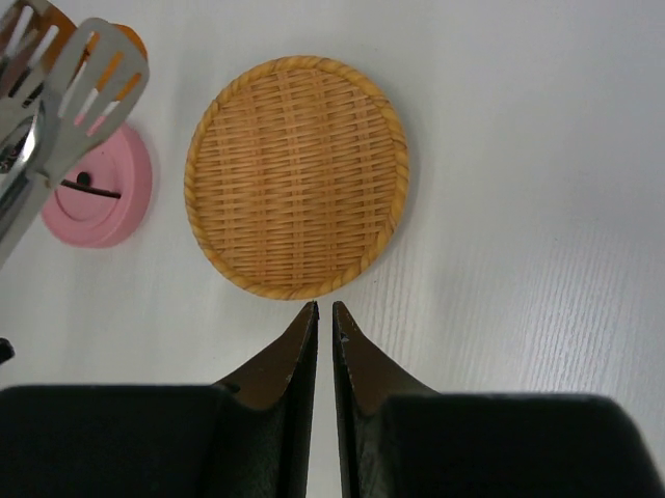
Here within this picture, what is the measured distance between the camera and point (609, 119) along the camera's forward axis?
0.814ft

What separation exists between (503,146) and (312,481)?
282 millimetres

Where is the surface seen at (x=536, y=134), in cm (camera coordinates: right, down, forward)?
(13.2, -7.7, 26.1)

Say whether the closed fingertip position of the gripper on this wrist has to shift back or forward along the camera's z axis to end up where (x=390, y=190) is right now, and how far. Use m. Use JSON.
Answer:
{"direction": "forward", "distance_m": 0.127}

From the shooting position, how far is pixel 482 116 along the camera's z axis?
27.2 centimetres

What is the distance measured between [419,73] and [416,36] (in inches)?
1.04

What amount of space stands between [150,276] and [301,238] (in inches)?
6.12

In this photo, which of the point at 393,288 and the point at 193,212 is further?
the point at 193,212

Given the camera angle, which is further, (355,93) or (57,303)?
(57,303)

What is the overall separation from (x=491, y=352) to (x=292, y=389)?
0.231 metres

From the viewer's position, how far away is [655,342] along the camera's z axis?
0.788ft

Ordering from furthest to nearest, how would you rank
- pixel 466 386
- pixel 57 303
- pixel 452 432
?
pixel 57 303, pixel 466 386, pixel 452 432

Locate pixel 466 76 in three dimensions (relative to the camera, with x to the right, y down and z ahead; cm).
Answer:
(9.1, -12.0, 27.6)

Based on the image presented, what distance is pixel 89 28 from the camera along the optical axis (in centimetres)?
19.2

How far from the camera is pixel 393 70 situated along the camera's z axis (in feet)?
0.957

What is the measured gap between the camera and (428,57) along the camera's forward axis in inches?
11.18

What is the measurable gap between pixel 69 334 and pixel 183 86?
0.262 meters

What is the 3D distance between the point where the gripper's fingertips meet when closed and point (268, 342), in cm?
18.8

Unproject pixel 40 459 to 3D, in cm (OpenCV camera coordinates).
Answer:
(-2.2, 1.6, 3.0)

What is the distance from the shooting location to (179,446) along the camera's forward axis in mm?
31

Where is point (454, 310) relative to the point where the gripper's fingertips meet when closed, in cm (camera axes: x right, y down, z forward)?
(8.7, 2.0, 12.9)

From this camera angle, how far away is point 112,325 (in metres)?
0.376

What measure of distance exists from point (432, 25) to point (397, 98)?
55 millimetres

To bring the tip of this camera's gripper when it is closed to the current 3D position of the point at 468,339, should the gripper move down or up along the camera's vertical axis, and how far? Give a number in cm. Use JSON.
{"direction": "down", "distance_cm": 3.9}

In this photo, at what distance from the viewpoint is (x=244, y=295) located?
33.1cm

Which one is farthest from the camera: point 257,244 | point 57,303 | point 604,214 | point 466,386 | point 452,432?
point 57,303

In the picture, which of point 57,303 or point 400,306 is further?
point 57,303
